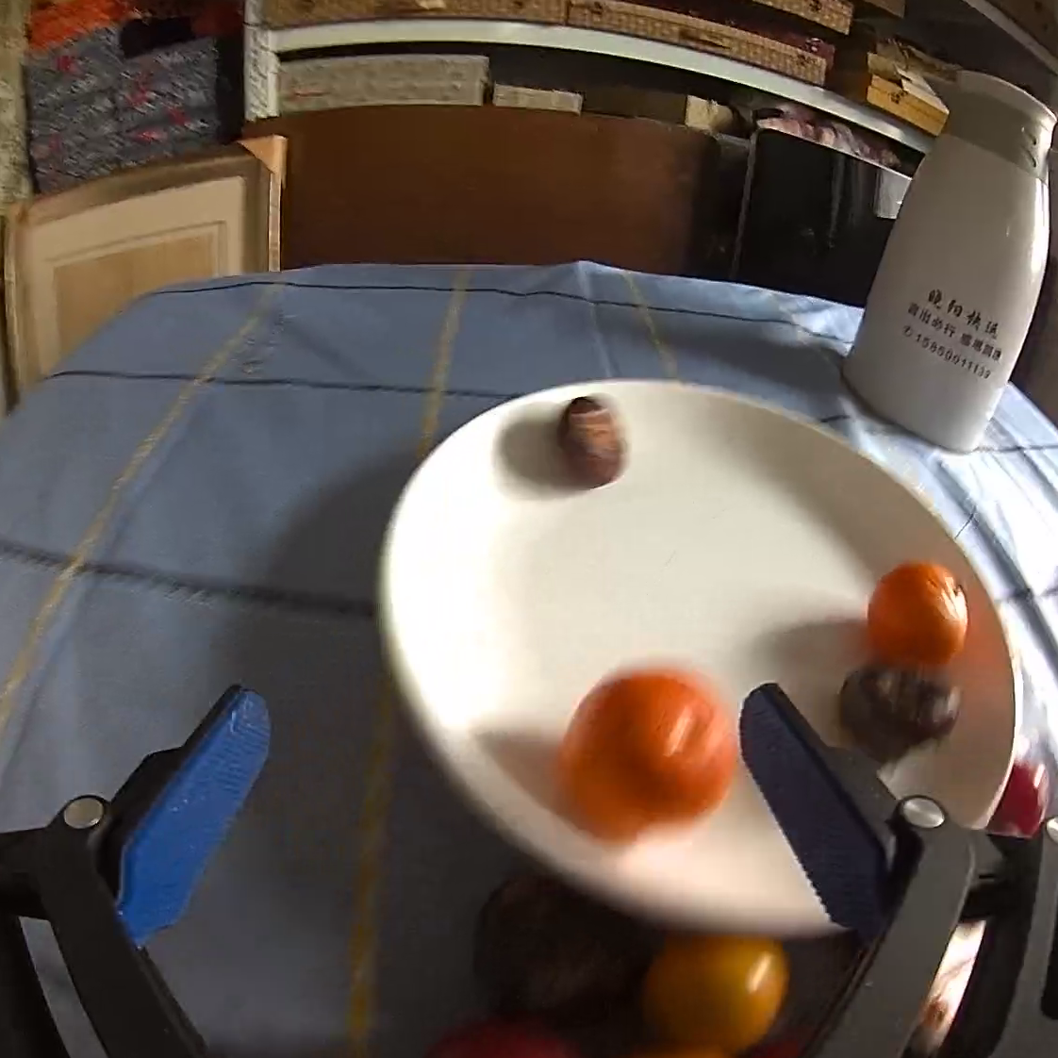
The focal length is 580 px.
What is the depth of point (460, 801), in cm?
16.3
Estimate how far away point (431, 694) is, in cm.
14.8
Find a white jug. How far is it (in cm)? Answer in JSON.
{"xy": [959, 277], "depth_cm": 28.2}
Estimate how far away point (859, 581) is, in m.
0.231
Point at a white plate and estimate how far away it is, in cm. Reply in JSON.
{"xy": [738, 545], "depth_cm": 24.4}
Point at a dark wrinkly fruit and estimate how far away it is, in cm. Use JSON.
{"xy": [592, 443], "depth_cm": 24.8}
